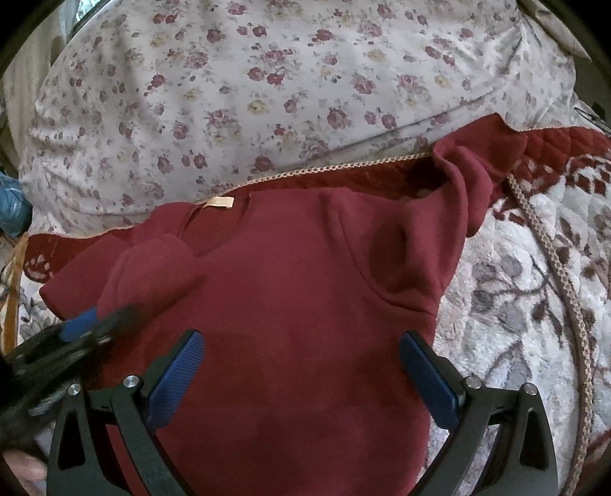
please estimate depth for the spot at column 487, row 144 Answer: 9.4 in.
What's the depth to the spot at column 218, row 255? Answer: 8.6 in.
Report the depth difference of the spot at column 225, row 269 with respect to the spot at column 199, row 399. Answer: 3.4 in.
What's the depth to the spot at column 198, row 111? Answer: 10.6 in.
